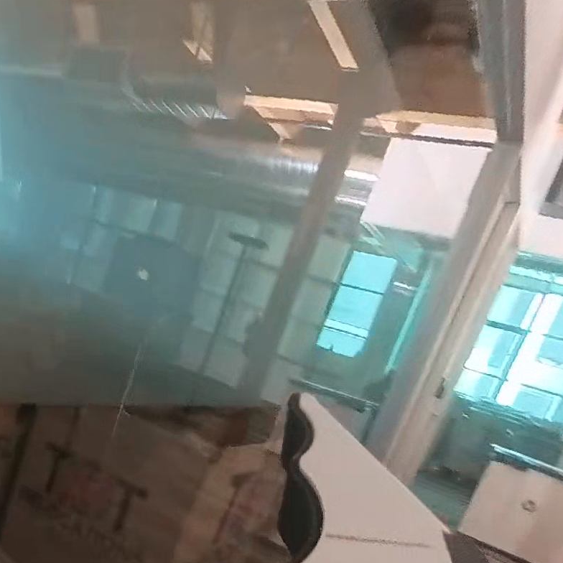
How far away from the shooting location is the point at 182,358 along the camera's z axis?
5.735 feet

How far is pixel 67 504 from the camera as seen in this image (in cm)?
180.0

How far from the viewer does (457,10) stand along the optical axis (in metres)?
4.90

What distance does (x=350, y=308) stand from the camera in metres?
2.95

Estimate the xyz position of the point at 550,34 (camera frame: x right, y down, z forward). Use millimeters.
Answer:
(1068, -970, 3305)

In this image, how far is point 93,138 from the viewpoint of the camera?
49.46 inches

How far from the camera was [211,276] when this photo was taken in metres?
1.80

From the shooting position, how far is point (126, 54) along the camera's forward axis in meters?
1.33

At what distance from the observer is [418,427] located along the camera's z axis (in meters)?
4.54

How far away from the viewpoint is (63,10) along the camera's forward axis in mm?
1147
